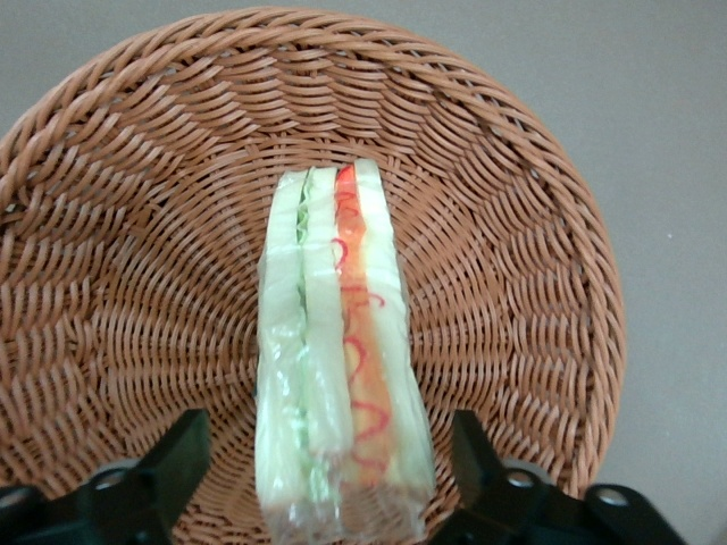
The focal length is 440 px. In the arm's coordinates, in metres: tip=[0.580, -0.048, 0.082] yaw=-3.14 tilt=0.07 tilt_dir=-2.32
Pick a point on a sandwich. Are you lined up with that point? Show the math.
Sandwich: pixel (336, 363)
Where the gripper would land: (333, 419)
Gap right in the picture ≈ 0.002 m
Gap up in the picture ≈ 0.031 m
Picture right, in the arm's axes = (cos(yaw), sin(yaw)) = (cos(-3.14), sin(-3.14)) = (-1.000, -0.002)
Picture up, in the arm's axes = (-sin(yaw), cos(yaw)) = (0.002, -1.000)
Move = gap right · picture right + gap up · picture up = 0.002 · (-1.000, -0.002) + 0.031 · (0.002, -1.000) = (-0.002, -0.031) m
Goal = tip + move = (0.580, -0.048) + (-0.002, -0.031) = (0.578, -0.079) m
Distance to move = √((-0.002)² + (-0.031)²) = 0.031 m
Lined up (within 0.02 m)? 0.031 ≥ 0.02, so no
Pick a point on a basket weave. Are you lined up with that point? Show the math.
Basket weave: pixel (136, 261)
Where the gripper would land: (333, 419)
Gap right in the picture ≈ -0.101 m
Gap up in the picture ≈ 0.054 m
Picture right, in the arm's axes = (cos(yaw), sin(yaw)) = (cos(-3.14), sin(-3.14)) = (-1.000, -0.002)
Picture up, in the arm's axes = (-sin(yaw), cos(yaw)) = (0.002, -1.000)
Move = gap right · picture right + gap up · picture up = -0.101 · (-1.000, -0.002) + 0.054 · (0.002, -1.000) = (0.101, -0.054) m
Goal = tip + move = (0.580, -0.048) + (0.101, -0.054) = (0.681, -0.102) m
Distance to move = √(0.101² + (-0.054)²) = 0.115 m
Lined up (within 0.02 m)? 0.115 ≥ 0.02, so no
